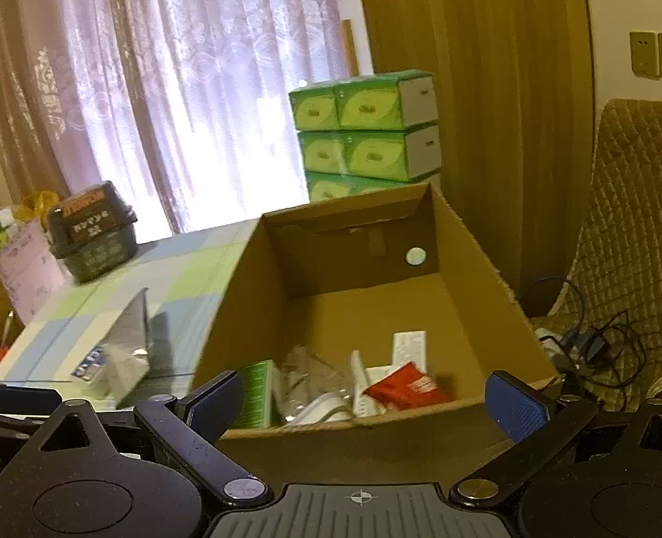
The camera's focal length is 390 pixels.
What's the distance to point 537,121 from the camera position? [centimeters] Digits only.
=> 74.2
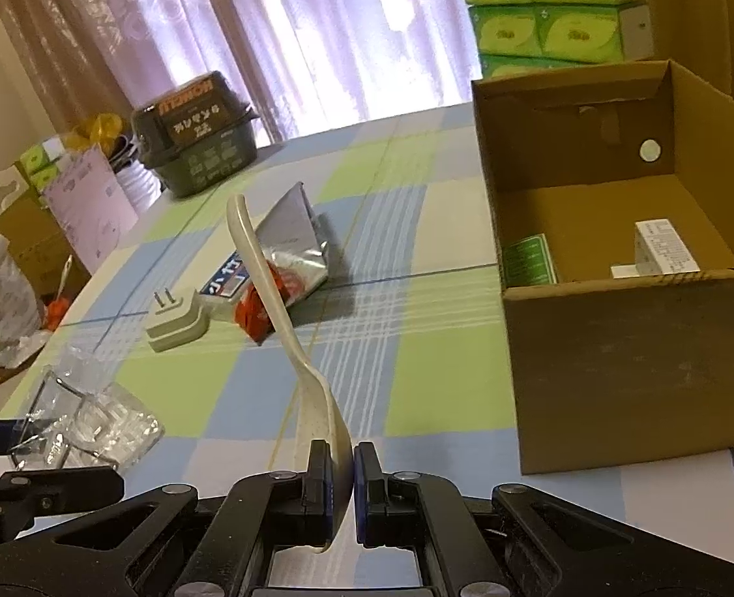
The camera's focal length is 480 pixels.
What's the distance to point 414,91 from the camera position? [centimeters] Digits only.
=> 157.5
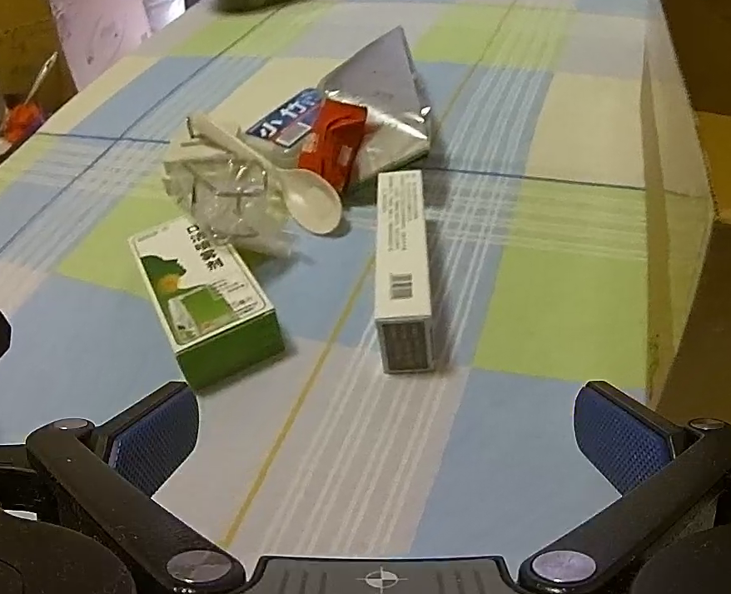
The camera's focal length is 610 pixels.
What's the distance to point 698,83 from the camera position? [centimeters] Digits only.
=> 43.6
